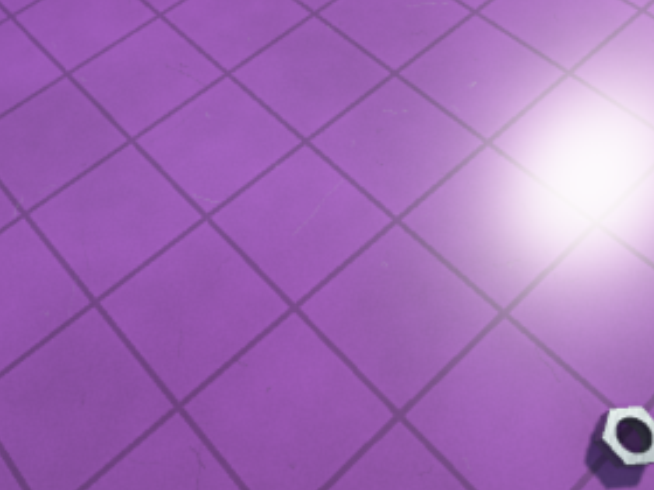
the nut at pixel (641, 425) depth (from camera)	15 centimeters
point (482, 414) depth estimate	16 centimeters
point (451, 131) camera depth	20 centimeters
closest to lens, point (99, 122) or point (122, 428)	point (122, 428)
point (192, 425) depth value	16 centimeters
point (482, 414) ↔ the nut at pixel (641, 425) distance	4 centimeters
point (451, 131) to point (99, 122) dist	12 centimeters
